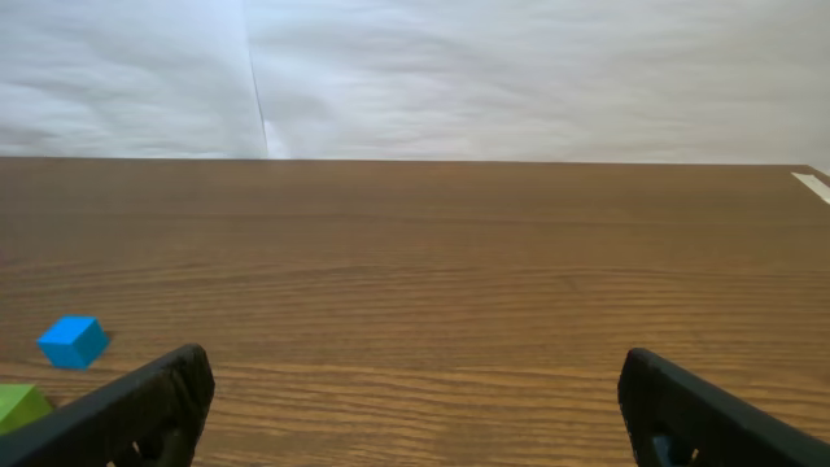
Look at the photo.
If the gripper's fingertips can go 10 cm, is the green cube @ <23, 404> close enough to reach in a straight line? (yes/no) No.
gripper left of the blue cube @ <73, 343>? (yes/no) No.
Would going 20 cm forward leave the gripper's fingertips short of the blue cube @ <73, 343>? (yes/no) No.
